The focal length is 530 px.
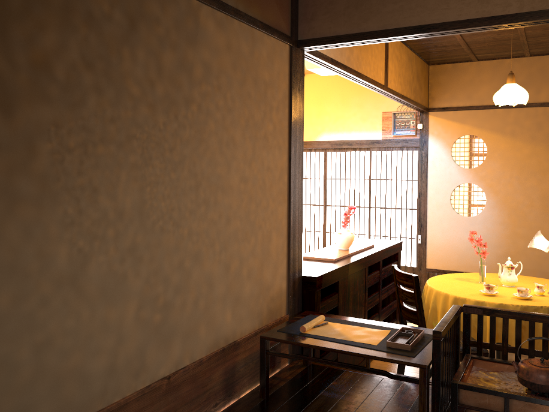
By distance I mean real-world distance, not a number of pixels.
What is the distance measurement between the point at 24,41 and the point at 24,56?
5 centimetres

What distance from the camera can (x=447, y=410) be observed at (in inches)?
104

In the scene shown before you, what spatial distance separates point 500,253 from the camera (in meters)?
6.48

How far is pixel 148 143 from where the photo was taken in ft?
7.13

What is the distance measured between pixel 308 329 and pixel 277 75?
1478 millimetres

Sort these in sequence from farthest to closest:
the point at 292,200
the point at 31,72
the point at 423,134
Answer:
1. the point at 423,134
2. the point at 292,200
3. the point at 31,72

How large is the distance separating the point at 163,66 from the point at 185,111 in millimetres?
231

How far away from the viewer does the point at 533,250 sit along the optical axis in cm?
631

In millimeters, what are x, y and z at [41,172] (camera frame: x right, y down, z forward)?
(-764, -110, 1724)

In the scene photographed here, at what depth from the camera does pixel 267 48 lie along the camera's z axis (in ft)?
9.95

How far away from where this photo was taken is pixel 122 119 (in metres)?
2.04

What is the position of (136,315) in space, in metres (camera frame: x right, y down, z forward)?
(-0.56, 0.44, 2.16)

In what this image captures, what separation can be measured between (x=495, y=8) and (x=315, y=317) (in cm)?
200

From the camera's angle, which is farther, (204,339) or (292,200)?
(292,200)

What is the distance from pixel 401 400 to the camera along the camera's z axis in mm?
2883

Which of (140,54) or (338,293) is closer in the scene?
(140,54)

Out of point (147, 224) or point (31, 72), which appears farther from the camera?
point (147, 224)

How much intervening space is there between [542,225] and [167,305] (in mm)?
5316

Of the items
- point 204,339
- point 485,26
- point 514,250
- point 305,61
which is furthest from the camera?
point 514,250

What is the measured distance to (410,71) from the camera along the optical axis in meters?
5.92

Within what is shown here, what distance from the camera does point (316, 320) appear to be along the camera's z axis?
10.0ft

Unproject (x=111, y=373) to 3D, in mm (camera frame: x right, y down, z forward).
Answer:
(-624, 640, 2052)

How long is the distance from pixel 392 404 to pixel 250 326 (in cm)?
85
